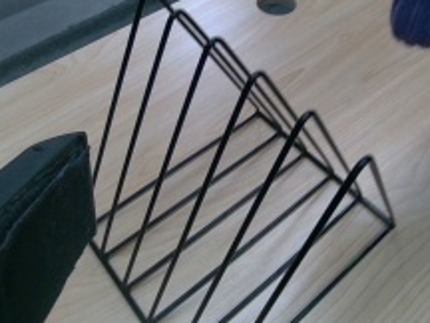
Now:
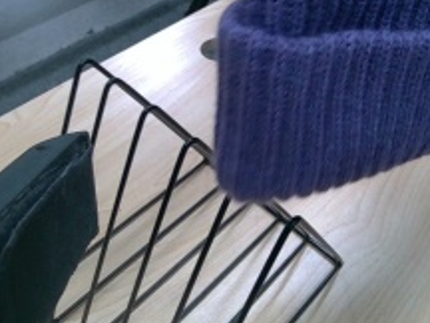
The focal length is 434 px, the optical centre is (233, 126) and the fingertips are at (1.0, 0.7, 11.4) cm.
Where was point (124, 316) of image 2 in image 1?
[173, 256]
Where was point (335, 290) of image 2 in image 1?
[386, 250]
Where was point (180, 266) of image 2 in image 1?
[230, 212]
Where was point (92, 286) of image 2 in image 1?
[143, 224]
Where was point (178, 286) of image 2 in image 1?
[227, 231]
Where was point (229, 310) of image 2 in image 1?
[278, 259]
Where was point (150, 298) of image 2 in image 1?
[198, 241]
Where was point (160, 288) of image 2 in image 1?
[209, 232]
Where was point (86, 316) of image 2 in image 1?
[136, 253]
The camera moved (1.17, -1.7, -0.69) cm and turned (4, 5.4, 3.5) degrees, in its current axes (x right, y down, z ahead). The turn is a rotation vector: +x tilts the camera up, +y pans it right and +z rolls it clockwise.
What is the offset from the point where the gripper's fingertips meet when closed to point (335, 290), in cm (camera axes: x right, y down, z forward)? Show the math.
Same point in image 1: (386, 250)
Lens distortion: small
Corrected for the turn = (386, 250) rotated by (-4, -5.4, -3.5) degrees = (352, 271)
Disparity in y = 271 - 290 = -19 px
Pixels from centre = 271 - 126 = 145 px
Depth = (focal length * move down - pixels from centre * move ahead) / disparity = (434 * (-1.7) - 145 * (-0.69)) / (-19) = (-737.8 - (-100.05)) / (-19) = -637.75 / (-19) = 33.6 cm
Right of the camera = (x - centre x) * depth / focal length = (335 - 233) * 33.6 / 434 = 7.9 cm
Down from the camera = (y - centre y) * depth / focal length = (290 - 126) * 33.6 / 434 = 12.7 cm
Offset = (right, down, depth) - fingertips = (7.9, 12.7, 33.6) - (1.0, 0.7, 11.4) = (6.9, 12.0, 22.2) cm
Between the fingers? no
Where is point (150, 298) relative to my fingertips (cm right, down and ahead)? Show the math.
Same point in image 1: (198, 241)
Lens distortion: small
Corrected for the turn = (198, 241) rotated by (-4, -5.4, -3.5) degrees = (163, 279)
Disparity in y = 279 - 298 = -19 px
Pixels from centre = 279 - 126 = 153 px
Depth = (focal length * move down - pixels from centre * move ahead) / disparity = (434 * (-1.7) - 153 * (-0.69)) / (-19) = (-737.8 - (-105.57)) / (-19) = -632.23 / (-19) = 33.3 cm
Right of the camera = (x - centre x) * depth / focal length = (150 - 233) * 33.3 / 434 = -6.4 cm
Down from the camera = (y - centre y) * depth / focal length = (298 - 126) * 33.3 / 434 = 13.2 cm
Offset = (right, down, depth) - fingertips = (-6.4, 13.2, 33.3) - (1.0, 0.7, 11.4) = (-7.4, 12.5, 21.9) cm
Between the fingers? no
